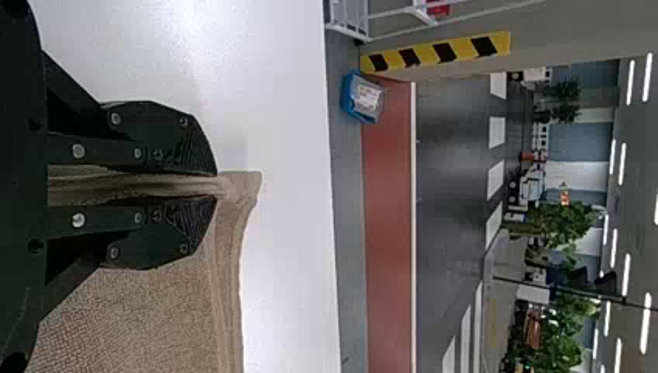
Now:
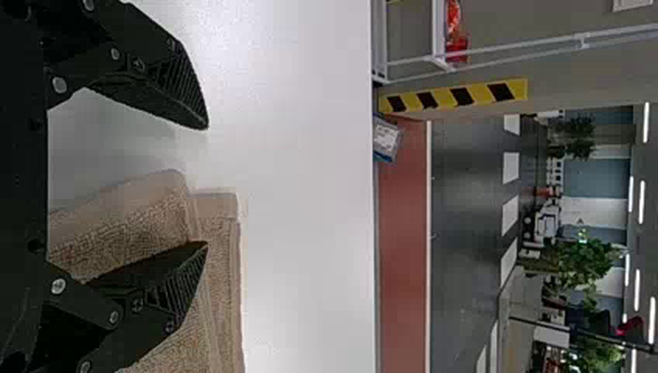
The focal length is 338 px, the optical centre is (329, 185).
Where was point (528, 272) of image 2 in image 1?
[512, 235]
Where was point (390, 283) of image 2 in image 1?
[375, 246]
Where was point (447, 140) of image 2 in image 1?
[432, 103]
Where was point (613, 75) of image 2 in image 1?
[597, 24]
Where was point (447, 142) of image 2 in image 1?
[432, 105]
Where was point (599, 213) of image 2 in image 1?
[581, 176]
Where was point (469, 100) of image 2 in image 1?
[452, 56]
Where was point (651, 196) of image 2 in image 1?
[631, 158]
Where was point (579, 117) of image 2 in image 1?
[566, 80]
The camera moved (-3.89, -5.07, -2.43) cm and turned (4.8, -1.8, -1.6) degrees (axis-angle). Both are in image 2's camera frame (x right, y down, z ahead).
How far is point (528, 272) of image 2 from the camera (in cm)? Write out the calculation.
Same point in image 1: (512, 235)
Lens distortion: small
With the camera's turn undone = (512, 235) rotated by (-4.8, 1.8, 1.6) degrees = (527, 271)
Parallax in x = 527 − 528 = -1 px, too small to triangulate
Depth ≈ 760.1 cm
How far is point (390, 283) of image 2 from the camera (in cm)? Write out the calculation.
Same point in image 1: (375, 246)
Lens distortion: small
With the camera's turn undone = (375, 246) rotated by (-4.8, 1.8, 1.6) degrees = (385, 278)
Parallax in x = 385 − 390 = -5 px, too small to triangulate
Depth ≈ 233.0 cm
